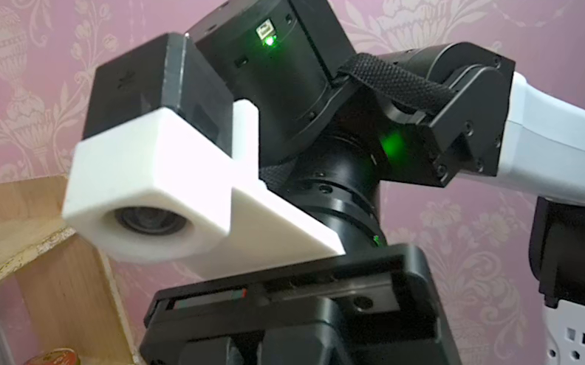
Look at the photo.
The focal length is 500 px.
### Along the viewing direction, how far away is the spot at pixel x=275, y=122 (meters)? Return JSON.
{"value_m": 0.211}

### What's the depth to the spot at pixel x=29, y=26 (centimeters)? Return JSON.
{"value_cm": 66.6}

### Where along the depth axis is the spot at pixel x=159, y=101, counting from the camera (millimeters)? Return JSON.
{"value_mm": 108}

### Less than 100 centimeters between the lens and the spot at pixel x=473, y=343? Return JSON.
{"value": true}

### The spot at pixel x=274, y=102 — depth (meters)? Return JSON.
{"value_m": 0.208}

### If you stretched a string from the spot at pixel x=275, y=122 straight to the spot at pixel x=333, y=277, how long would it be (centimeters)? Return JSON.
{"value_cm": 7.3}

